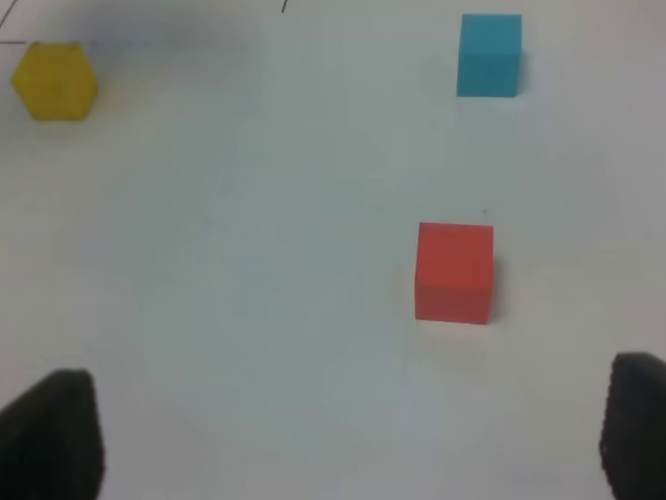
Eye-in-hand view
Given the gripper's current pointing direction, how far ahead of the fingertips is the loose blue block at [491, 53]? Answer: Roughly 37 cm.
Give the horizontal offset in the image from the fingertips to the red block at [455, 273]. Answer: Just about 7 cm right.
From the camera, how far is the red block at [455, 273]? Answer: 37 cm.
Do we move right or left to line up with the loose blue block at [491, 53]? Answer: That's right.
